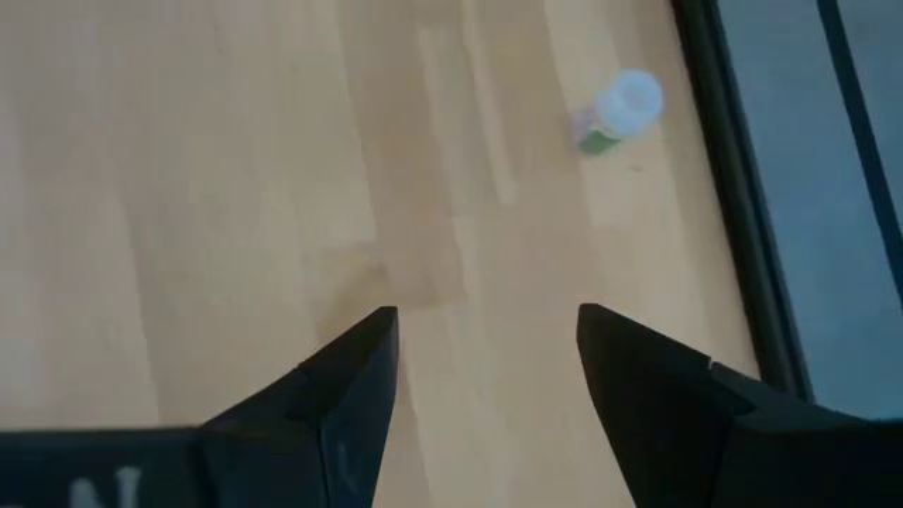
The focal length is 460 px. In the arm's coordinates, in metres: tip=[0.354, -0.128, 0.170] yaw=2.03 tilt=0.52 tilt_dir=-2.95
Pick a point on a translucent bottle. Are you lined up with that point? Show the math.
Translucent bottle: pixel (625, 110)
Spot straight below the gripper: (423, 325)
Gap right in the picture: about 0.107 m
Gap up in the picture: about 0.120 m
Picture right, in the arm's axes = (cos(yaw), sin(yaw)) = (cos(2.03), sin(2.03)) = (-0.443, 0.896)
Picture up, in the arm's axes = (-sin(yaw), cos(yaw)) = (-0.896, -0.443)
Move = gap right * picture right + gap up * picture up = 0.107 * (-0.443, 0.896) + 0.120 * (-0.896, -0.443) = (-0.155, 0.043) m
New position = tip + move = (0.354, -0.128) + (-0.155, 0.043) = (0.199, -0.085) m
Distance to move = sqrt((-0.155)^2 + 0.043^2) = 0.161 m
Lined up (within 0.02 m)? 0.161 >= 0.02, so no
